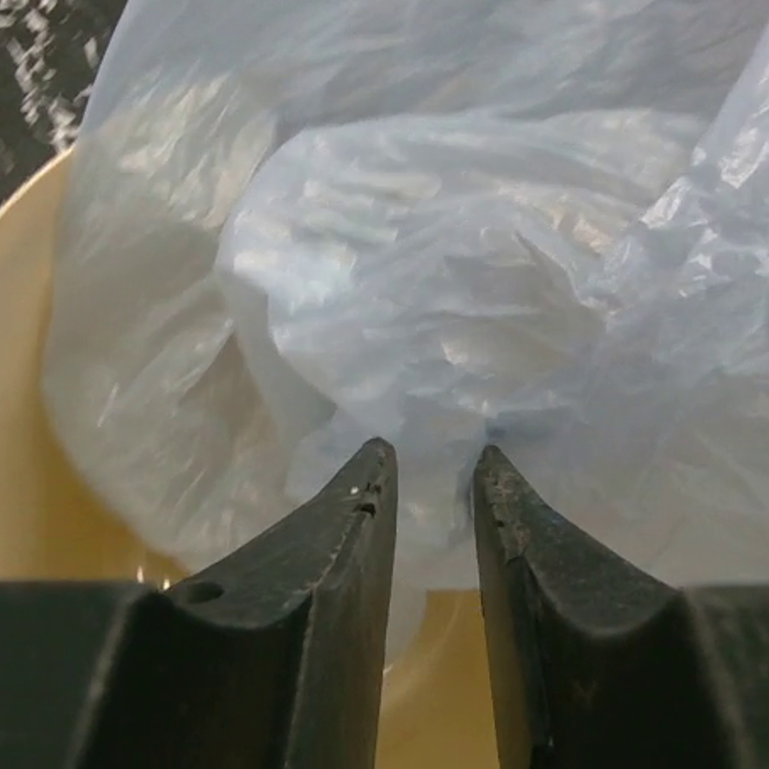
Looking at the image, is the trash bag at (693,226) situated on the gripper's left or right?
Options: right | left

right

By how much should the gripper move forward to bring its tips level with the trash bag at (693,226)?
Options: 3.5 cm | 2.2 cm | 1.4 cm

3.5 cm

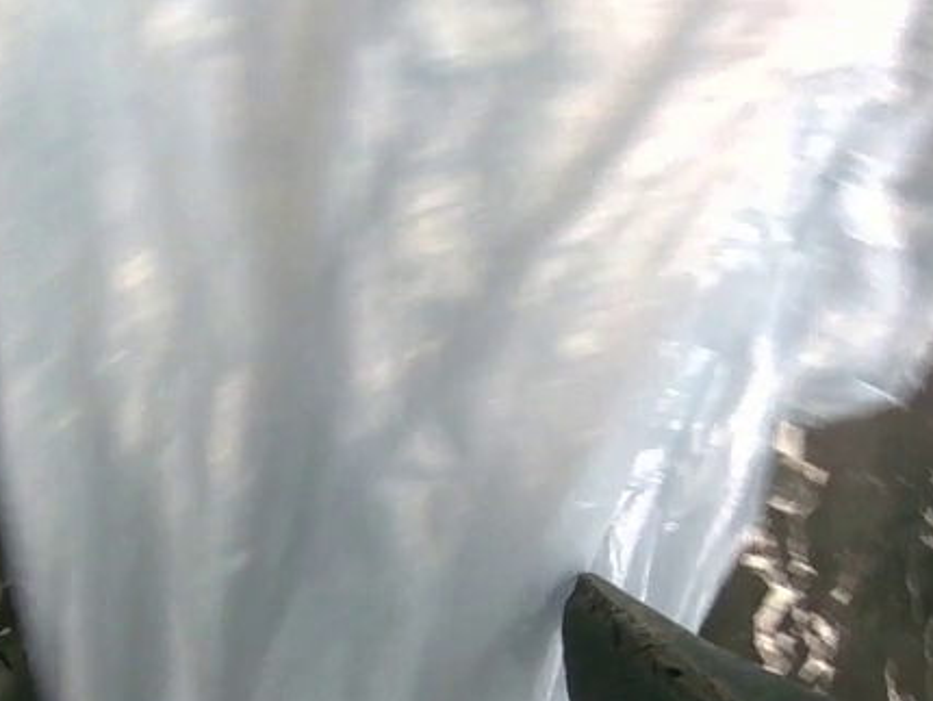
Looking at the image, is the trash bag at (458,222) situated on the gripper's left or right?
Options: left | right

right

By how much should the gripper move forward to bring its tips level with the trash bag at (458,222)?
Options: 9.9 cm | 6.0 cm

6.0 cm

